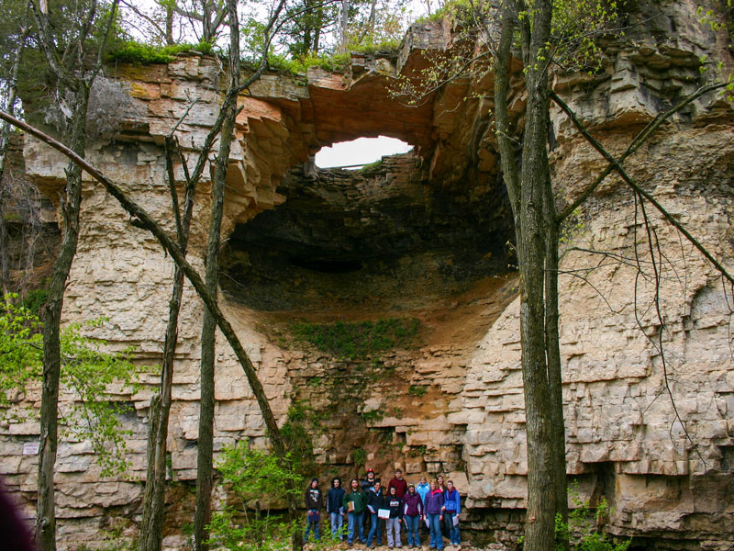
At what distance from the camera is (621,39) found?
37.3 ft

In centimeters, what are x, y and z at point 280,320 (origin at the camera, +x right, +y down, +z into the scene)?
(-250, 129, 1599)

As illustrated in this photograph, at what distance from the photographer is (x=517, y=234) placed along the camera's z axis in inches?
264

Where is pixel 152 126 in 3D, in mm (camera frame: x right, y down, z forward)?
(-5011, -3492, 13022)

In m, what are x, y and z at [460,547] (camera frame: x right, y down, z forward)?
(1.84, 5.35, 10.79)

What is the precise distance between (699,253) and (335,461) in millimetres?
8756

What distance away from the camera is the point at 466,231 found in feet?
59.2

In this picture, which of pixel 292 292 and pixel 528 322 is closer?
pixel 528 322

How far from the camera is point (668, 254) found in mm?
10535

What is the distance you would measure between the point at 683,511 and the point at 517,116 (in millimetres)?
8945

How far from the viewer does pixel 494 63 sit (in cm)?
758

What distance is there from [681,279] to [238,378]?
30.1ft

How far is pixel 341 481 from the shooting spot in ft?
41.1

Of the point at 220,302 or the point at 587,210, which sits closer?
the point at 587,210

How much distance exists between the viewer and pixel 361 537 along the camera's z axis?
11.4m

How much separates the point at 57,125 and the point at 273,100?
486 centimetres

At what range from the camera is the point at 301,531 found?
25.1 feet

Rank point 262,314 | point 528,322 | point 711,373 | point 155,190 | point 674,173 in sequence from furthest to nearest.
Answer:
point 262,314
point 155,190
point 674,173
point 711,373
point 528,322

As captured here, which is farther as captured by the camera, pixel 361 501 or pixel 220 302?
pixel 220 302

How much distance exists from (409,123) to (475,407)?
26.4 feet

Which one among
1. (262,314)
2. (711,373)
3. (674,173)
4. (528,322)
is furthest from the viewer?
(262,314)

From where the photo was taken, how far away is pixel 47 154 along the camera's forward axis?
41.9ft

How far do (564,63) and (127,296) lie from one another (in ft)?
34.4
